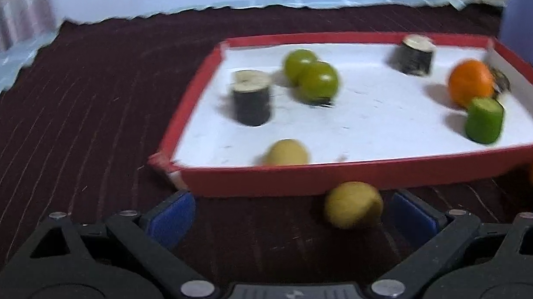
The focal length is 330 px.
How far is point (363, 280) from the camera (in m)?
0.146
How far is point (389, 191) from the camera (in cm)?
19.2
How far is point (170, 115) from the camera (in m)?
0.279
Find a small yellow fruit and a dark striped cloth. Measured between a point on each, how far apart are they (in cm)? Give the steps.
Small yellow fruit: at (353, 205), depth ≈ 16.3 cm
Dark striped cloth: at (69, 141), depth ≈ 24.9 cm
Offset across the image ≈ 24.0 cm
Depth offset = 24.9 - 16.3 = 8.6 cm
Total distance = sqrt(offset across the image^2 + depth offset^2) = sqrt(24.0^2 + 8.6^2) = 25.5 cm
